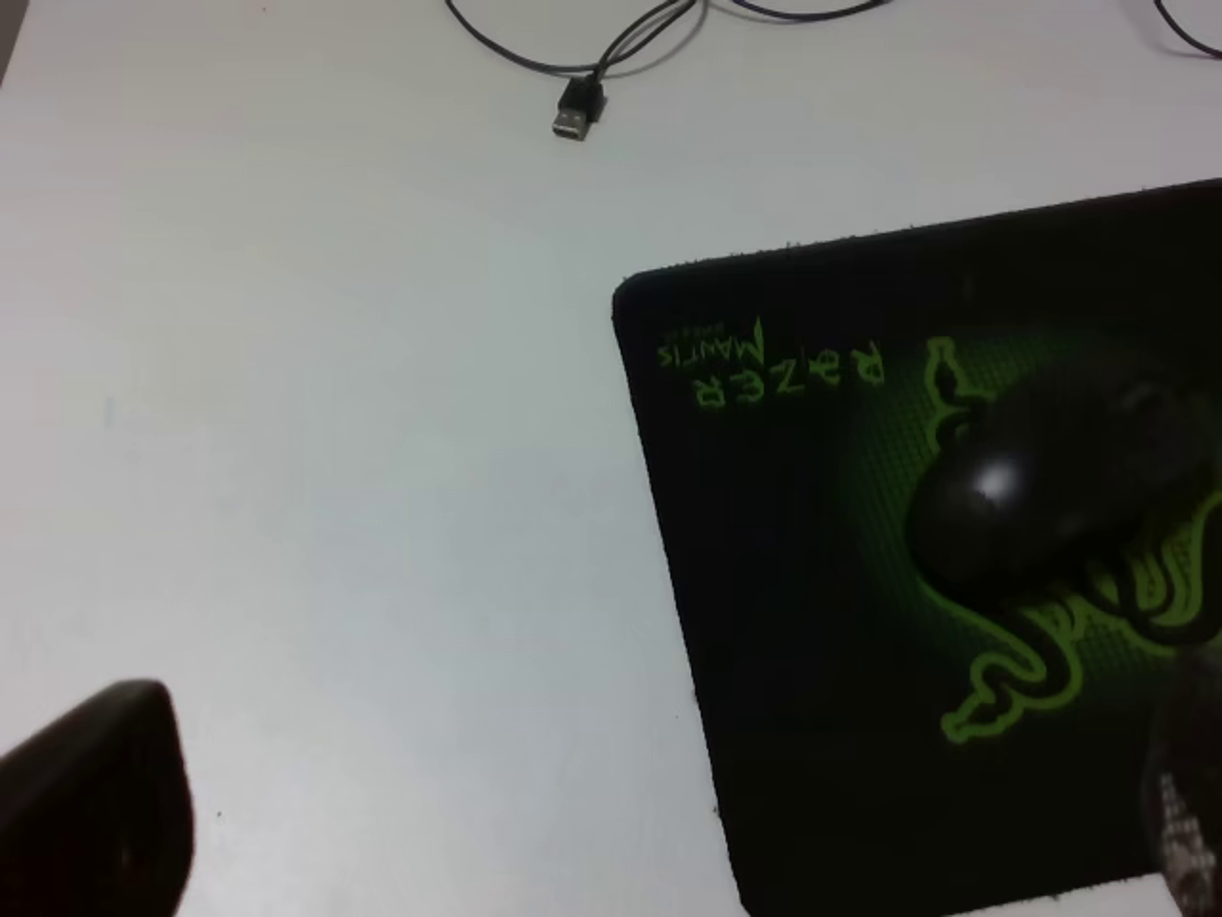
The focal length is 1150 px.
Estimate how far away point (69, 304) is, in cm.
45.5
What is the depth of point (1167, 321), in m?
0.434
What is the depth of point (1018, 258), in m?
0.451
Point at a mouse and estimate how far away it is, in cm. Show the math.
Location: (1089, 457)
Endpoints: (1011, 388), (1099, 555)
Apparent size = sqrt((1099 - 1011)**2 + (555 - 388)**2) = 189 px
Real size ~ 6.2 cm
Distance = focal length * real size / apparent size = 1150 * 6.2 / 189 = 37.7 cm
